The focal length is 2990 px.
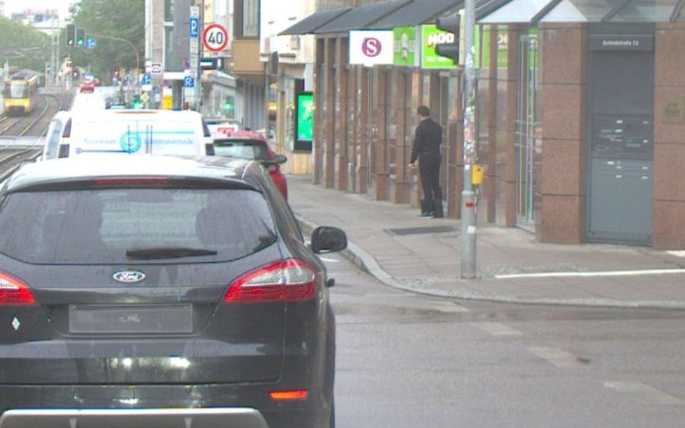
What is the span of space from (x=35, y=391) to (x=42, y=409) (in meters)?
0.08

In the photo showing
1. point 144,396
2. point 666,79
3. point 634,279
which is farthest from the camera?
point 666,79

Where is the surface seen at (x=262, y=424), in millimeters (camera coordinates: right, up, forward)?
(-336, -878, 12585)

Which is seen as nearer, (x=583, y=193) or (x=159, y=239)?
(x=159, y=239)

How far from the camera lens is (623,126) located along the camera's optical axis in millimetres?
35891

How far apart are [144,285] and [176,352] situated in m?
0.32

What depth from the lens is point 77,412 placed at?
1254cm

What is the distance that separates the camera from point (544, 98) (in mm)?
39368

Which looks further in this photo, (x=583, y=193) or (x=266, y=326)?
(x=583, y=193)

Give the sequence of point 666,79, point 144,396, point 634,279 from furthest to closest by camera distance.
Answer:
point 666,79
point 634,279
point 144,396

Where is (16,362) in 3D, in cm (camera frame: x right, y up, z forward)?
(-139, -63, 1270)

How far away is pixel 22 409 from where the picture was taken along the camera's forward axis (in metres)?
12.7

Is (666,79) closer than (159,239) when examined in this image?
No

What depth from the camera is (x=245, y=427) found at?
41.3ft

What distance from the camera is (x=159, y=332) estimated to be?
1260 cm

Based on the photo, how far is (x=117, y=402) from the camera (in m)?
12.6

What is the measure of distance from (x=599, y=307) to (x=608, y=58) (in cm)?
941

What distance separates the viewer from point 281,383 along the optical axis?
12580 mm

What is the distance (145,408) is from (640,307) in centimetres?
1458

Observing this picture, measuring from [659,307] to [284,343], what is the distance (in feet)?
46.7

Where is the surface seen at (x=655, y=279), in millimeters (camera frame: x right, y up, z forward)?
(3126, -656, 30180)

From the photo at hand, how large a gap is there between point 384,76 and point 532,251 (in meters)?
28.5

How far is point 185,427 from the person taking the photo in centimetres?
1254
